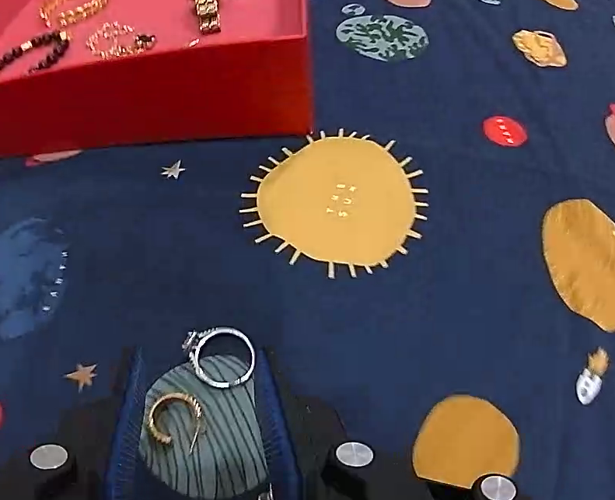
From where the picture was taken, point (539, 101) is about 21.8 cm away.
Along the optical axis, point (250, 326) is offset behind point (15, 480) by 9.9 cm.
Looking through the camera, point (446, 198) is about 18.5 cm away.
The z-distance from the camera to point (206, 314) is 16.2 cm.
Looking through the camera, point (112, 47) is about 26.1 cm away.
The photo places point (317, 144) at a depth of 20.2 cm.
